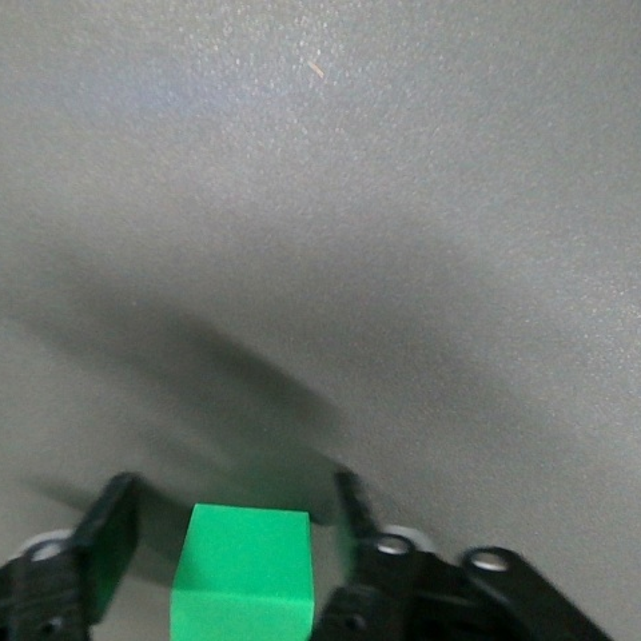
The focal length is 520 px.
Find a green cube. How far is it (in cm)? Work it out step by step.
Pixel: (242, 586)
Endpoints: (176, 572), (311, 572)
Size in pixels = 311 - 176 = 135 px
Actual size ≈ 3.4 cm
Depth = focal length · actual size / size in pixels = 520 · 3.4 / 135 = 13.1 cm
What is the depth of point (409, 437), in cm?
14.5
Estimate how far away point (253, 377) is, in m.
0.14
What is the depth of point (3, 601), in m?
0.10
